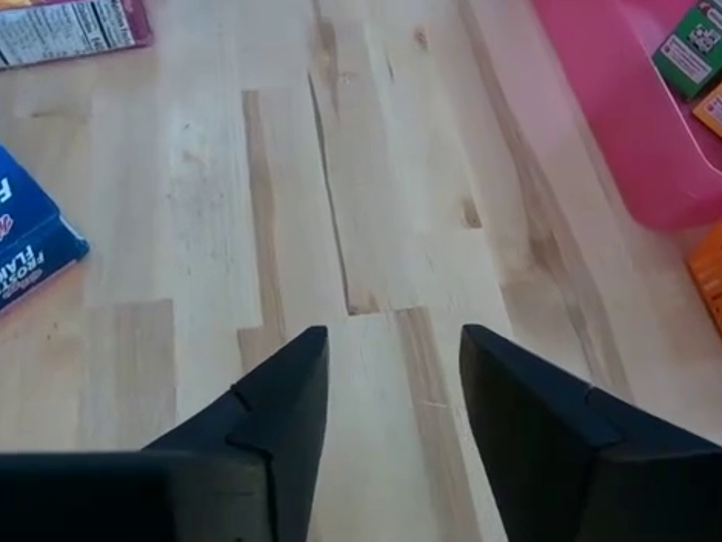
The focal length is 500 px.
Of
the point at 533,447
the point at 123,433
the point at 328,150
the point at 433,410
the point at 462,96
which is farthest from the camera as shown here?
the point at 462,96

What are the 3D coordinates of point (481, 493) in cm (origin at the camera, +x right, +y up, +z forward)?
(5.6, -10.5, 23.6)

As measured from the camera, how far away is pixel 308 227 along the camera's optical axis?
281 millimetres

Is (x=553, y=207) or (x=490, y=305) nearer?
(x=490, y=305)

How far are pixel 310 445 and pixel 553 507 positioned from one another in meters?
0.038

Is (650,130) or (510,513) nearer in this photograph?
(510,513)

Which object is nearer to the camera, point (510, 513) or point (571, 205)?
point (510, 513)

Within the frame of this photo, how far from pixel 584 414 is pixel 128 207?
0.863 ft

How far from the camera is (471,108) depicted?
1.092ft

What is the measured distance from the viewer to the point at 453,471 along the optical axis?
239 millimetres

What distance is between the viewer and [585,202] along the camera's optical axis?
0.314 meters

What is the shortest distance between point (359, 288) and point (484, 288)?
70 mm

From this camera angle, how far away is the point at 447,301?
27.4 centimetres

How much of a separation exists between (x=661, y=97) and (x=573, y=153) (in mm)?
66

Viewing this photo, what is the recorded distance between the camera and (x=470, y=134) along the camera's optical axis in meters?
0.323

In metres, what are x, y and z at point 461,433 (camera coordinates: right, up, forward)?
(0.049, -0.079, 0.246)

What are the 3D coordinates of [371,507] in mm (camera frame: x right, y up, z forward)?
(5, -107, 228)

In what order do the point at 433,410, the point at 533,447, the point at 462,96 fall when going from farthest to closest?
the point at 462,96, the point at 433,410, the point at 533,447

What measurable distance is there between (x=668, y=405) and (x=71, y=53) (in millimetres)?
398

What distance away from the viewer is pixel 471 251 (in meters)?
0.288

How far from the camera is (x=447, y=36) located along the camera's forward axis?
14.08 inches

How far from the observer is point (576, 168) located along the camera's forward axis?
0.324m

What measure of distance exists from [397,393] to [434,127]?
0.172 metres
